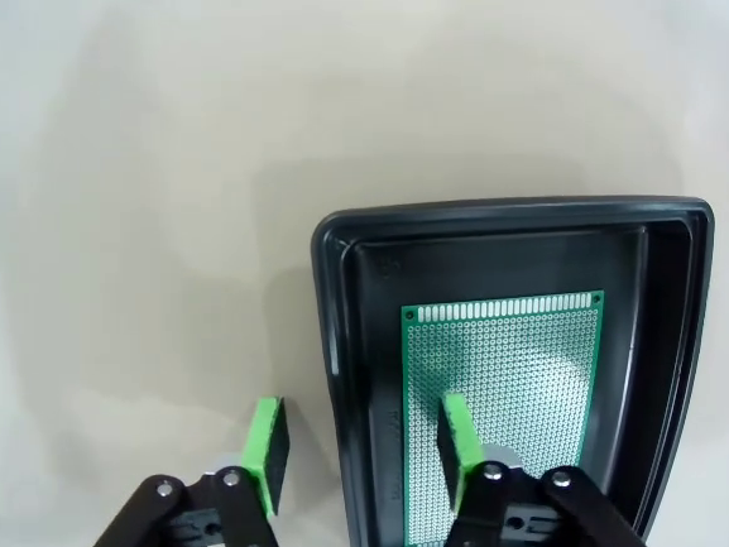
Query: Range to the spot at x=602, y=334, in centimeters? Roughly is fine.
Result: ~16 centimeters
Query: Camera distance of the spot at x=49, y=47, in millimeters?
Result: ~124 millimeters
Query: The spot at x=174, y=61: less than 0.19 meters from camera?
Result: yes
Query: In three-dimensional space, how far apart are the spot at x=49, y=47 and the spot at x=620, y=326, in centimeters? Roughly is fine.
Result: ~25 centimeters
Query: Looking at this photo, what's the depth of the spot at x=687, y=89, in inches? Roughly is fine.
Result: ~6 inches
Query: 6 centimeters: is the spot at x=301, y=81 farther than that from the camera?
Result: yes
